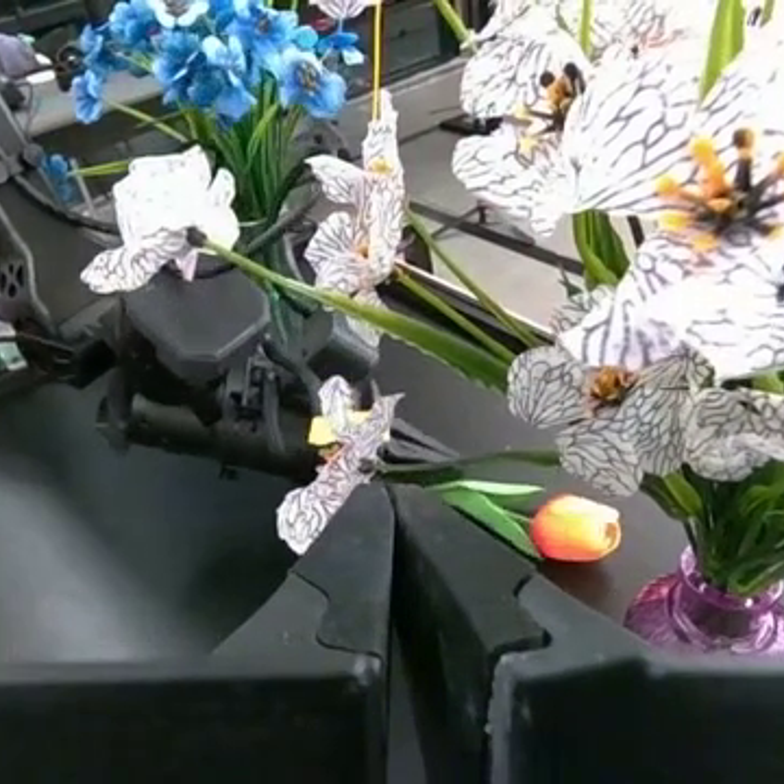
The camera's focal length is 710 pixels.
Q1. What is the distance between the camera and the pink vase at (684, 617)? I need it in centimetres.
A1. Roughly 23.2 centimetres.

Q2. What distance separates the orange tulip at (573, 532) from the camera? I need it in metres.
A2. Approximately 0.382 metres.

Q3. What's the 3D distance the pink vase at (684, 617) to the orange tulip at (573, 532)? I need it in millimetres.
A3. I get 150 millimetres.

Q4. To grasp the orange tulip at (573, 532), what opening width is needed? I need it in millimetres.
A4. Around 47 millimetres across.

